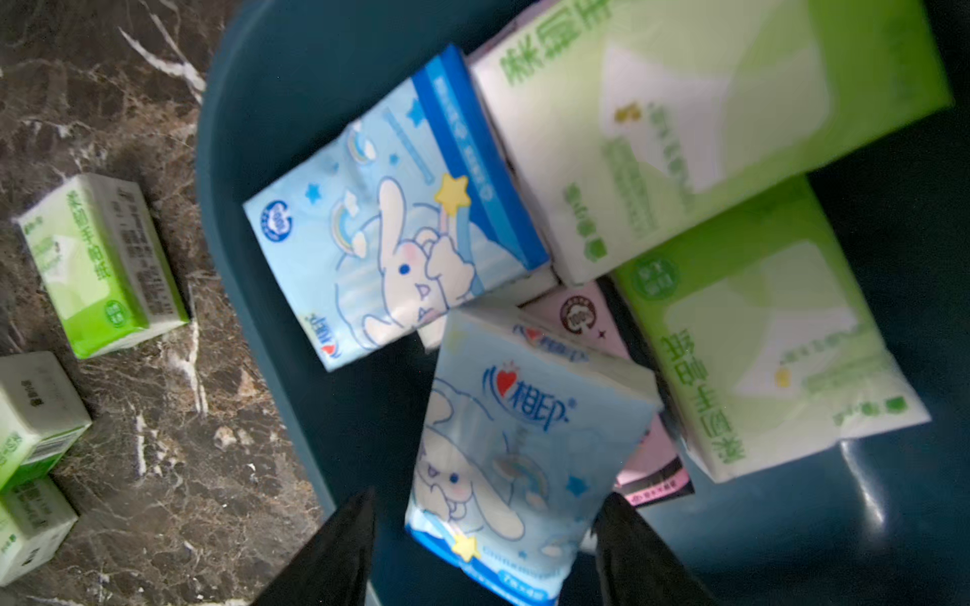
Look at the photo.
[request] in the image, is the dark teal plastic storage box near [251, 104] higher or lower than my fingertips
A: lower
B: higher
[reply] B
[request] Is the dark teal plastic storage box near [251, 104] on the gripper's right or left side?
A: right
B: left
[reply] B
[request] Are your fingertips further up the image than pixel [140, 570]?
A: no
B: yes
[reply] B
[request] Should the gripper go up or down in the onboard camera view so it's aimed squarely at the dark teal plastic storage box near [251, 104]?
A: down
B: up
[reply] B
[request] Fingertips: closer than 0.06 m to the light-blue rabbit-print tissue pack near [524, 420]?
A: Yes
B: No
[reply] A
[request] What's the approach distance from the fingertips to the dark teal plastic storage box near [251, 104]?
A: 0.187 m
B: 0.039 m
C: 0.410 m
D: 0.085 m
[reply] B
